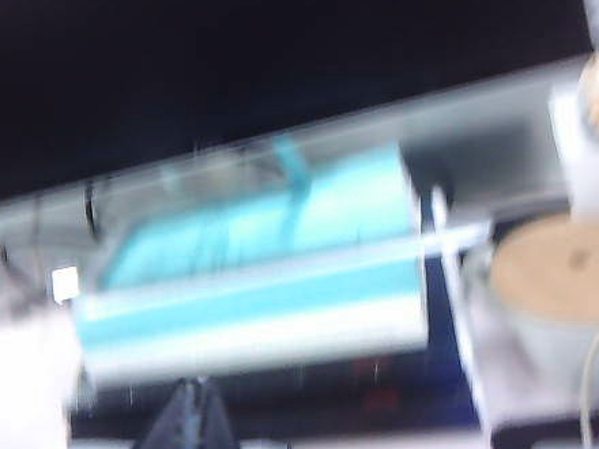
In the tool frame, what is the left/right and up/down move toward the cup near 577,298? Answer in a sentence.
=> Aligning the claw with the cup near 577,298 in the end effector's frame takes 0.186 m to the right and 0.176 m down.
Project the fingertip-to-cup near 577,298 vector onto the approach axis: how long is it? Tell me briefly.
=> 0.196 m forward.
